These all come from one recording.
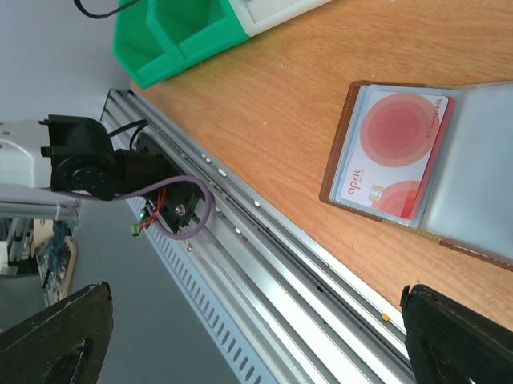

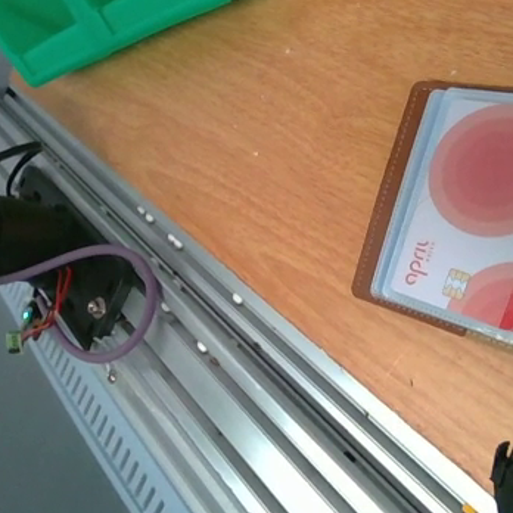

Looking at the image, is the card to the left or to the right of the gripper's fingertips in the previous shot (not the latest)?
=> right
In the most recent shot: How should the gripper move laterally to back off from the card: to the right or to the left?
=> left
